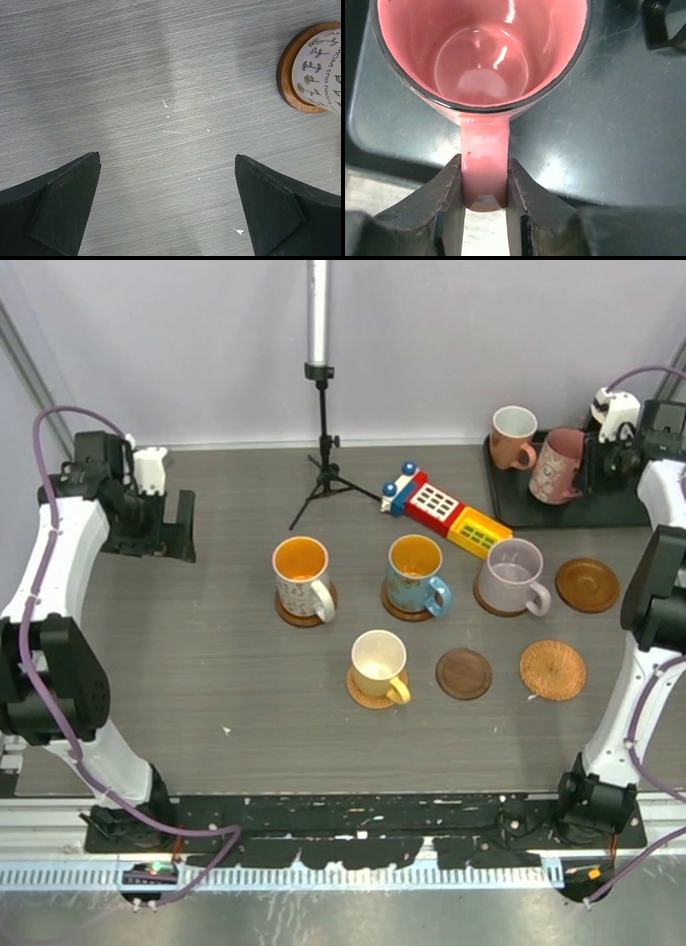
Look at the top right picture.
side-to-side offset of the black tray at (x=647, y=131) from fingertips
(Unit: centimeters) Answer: Right by 12.6 cm
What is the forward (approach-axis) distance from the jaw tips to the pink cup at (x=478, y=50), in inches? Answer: 1.7 in
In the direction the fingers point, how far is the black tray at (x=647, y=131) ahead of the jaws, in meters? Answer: 0.062 m
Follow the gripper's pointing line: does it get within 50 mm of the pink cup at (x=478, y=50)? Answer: Yes
